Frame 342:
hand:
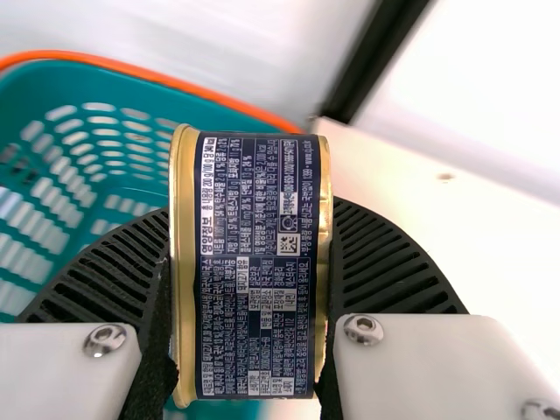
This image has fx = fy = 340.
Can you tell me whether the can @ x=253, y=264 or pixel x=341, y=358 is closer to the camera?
pixel x=341, y=358
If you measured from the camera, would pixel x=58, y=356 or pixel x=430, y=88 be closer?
pixel x=58, y=356
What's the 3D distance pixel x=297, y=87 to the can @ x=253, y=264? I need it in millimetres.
349 mm
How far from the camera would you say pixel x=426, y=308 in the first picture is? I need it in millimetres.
82 mm
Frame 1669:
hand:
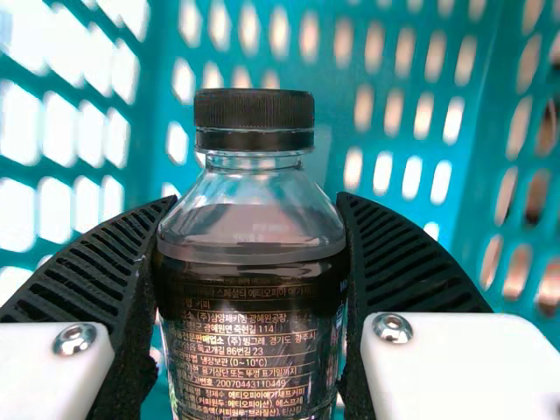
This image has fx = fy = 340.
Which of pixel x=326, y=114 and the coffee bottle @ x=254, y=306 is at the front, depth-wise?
the coffee bottle @ x=254, y=306
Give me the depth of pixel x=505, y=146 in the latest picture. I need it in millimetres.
184 mm
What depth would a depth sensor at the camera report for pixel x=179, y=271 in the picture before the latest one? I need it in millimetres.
100 mm
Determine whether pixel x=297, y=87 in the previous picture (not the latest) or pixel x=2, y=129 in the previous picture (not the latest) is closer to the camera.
pixel x=2, y=129 in the previous picture (not the latest)
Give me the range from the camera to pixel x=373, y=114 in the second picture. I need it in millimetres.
203 mm
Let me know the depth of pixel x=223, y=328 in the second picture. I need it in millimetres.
90 mm
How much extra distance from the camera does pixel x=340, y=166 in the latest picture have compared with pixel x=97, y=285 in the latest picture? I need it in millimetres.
122 mm
